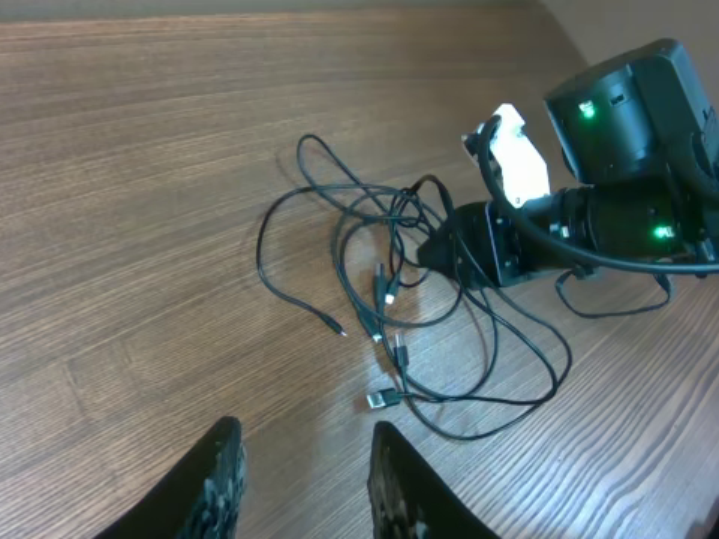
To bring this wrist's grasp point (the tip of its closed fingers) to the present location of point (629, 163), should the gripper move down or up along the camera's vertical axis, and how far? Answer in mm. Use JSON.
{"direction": "up", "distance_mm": 94}

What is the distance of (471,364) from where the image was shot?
18.88 inches

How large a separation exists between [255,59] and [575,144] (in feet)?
1.101

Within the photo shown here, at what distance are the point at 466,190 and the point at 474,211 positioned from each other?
0.223m

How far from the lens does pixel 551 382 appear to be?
52.9cm

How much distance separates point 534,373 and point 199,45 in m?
0.472

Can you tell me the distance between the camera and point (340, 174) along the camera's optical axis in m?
0.491

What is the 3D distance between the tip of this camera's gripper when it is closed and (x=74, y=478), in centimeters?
26.2

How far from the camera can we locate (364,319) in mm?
434

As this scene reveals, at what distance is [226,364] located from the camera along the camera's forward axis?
1.162 ft

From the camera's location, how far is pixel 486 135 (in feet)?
1.220

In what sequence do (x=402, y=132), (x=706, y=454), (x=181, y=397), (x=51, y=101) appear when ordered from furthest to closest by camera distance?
1. (x=706, y=454)
2. (x=402, y=132)
3. (x=51, y=101)
4. (x=181, y=397)

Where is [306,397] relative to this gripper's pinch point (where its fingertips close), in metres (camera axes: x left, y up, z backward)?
(0.032, -0.066, -0.283)

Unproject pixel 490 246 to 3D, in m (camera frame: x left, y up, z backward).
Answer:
(-0.094, 0.017, -0.361)

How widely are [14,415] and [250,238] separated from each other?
21.1 centimetres

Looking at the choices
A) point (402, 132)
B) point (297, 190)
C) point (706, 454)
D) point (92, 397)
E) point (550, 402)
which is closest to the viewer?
point (92, 397)

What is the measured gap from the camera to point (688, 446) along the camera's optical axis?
0.607 metres

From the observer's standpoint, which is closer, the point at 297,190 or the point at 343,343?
the point at 343,343

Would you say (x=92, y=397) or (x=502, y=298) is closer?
(x=92, y=397)

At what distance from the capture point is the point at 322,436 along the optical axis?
1.220 feet

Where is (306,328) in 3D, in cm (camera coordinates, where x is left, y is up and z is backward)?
(4.5, -4.9, -40.1)

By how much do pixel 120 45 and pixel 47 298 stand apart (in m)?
0.245

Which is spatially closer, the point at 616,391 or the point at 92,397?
the point at 92,397

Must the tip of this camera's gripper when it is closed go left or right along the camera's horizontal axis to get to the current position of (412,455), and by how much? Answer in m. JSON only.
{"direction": "right", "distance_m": 0.019}

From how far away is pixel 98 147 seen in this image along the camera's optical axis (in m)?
0.367

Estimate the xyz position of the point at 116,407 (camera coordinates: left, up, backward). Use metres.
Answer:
(0.160, -0.091, -0.304)

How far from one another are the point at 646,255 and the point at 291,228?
266mm
